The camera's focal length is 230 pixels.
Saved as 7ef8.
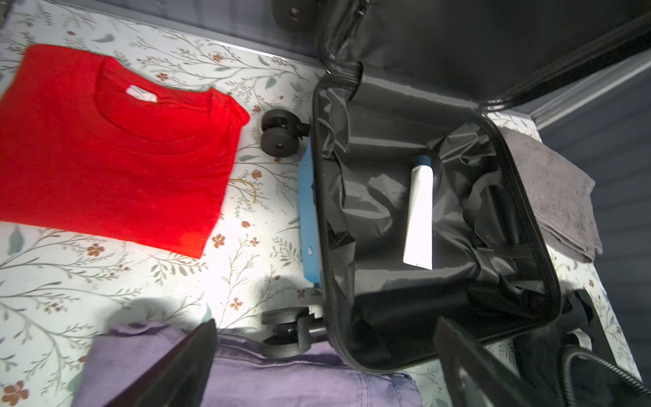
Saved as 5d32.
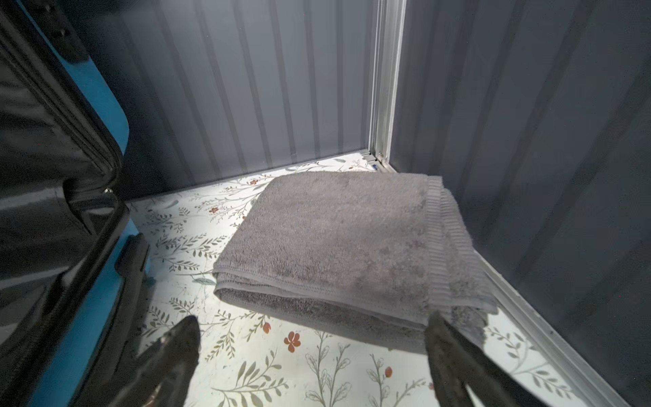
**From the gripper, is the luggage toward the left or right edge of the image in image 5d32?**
left

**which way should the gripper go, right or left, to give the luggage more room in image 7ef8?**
left

